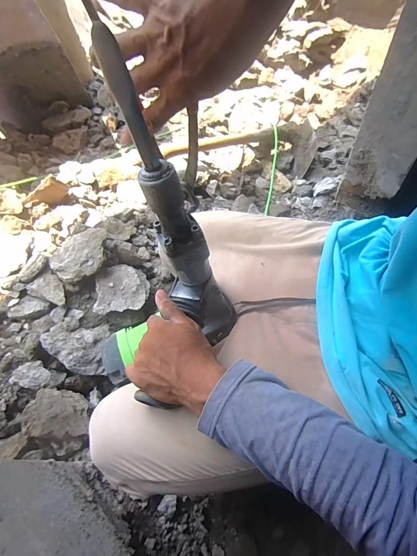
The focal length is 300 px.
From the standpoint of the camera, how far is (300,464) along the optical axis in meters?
0.287

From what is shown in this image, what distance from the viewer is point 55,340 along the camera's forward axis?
0.593m

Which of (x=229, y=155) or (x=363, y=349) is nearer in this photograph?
(x=363, y=349)

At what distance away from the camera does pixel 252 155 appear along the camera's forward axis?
1.074 m

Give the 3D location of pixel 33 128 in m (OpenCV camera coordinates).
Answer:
(-0.772, -0.654, 1.399)

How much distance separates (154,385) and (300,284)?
265 millimetres

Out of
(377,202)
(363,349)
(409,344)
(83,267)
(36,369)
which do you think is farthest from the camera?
(377,202)

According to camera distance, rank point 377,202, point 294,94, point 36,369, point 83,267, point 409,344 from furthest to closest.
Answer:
point 294,94 → point 377,202 → point 83,267 → point 36,369 → point 409,344

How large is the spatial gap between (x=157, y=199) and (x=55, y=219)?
0.552 m

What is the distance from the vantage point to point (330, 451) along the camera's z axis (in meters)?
0.287

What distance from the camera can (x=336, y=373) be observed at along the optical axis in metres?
0.368

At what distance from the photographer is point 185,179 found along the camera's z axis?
376 mm

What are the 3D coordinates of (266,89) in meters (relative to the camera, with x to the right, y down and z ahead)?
(0.247, -0.788, 1.285)

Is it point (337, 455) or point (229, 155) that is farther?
point (229, 155)

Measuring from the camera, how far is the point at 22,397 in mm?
574

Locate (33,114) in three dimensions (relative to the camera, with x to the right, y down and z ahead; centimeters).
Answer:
(-74.5, -69.7, 135.9)

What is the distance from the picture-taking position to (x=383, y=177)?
71.5 centimetres

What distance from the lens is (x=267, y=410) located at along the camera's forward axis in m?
0.307

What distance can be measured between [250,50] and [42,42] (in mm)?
1290

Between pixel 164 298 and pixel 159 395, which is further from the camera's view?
pixel 164 298

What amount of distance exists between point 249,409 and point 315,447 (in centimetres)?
7.7

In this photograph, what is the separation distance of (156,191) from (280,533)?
0.640 metres

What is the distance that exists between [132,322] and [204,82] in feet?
1.604
